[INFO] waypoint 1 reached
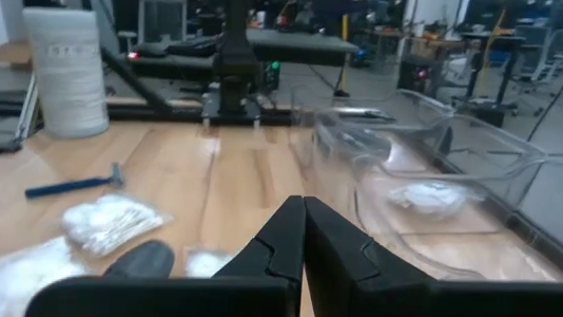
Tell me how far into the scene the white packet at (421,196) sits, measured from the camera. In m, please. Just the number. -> 0.447
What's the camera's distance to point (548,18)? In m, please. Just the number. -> 4.700
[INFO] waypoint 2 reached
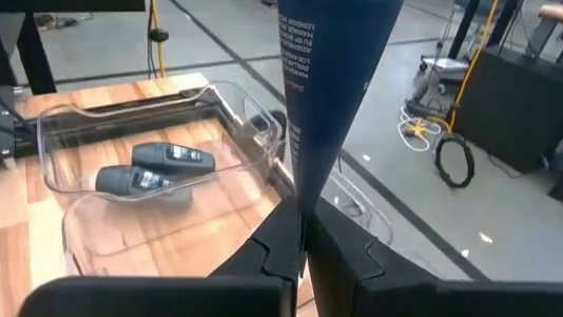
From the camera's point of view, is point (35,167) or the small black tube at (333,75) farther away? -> point (35,167)
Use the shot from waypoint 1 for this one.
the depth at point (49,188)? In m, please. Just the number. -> 0.431
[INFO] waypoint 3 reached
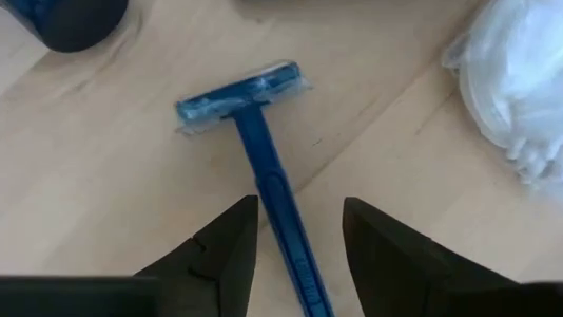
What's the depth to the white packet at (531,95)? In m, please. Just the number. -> 0.112
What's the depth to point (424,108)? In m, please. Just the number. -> 0.130
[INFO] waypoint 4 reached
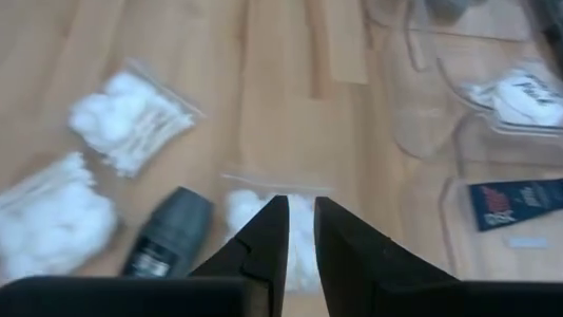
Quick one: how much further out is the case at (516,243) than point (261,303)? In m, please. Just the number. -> 0.267
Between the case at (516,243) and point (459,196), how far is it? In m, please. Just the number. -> 0.063
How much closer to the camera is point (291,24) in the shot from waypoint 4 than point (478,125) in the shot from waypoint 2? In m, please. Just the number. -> 1.758
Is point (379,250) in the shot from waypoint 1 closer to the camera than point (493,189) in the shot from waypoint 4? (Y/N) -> Y
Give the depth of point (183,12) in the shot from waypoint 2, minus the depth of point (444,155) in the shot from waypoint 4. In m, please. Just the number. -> 3.565
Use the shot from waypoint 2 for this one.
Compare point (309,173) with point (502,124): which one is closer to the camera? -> point (309,173)
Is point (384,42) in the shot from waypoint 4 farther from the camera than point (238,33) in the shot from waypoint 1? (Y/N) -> N
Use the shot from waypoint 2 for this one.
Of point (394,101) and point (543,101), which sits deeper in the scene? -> point (394,101)
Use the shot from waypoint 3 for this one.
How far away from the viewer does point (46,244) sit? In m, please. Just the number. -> 0.114
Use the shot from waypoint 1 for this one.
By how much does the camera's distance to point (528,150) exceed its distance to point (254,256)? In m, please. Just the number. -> 0.354
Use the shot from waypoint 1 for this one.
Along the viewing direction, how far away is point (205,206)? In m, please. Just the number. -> 0.434
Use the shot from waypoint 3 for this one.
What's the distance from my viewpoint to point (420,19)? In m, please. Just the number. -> 0.126
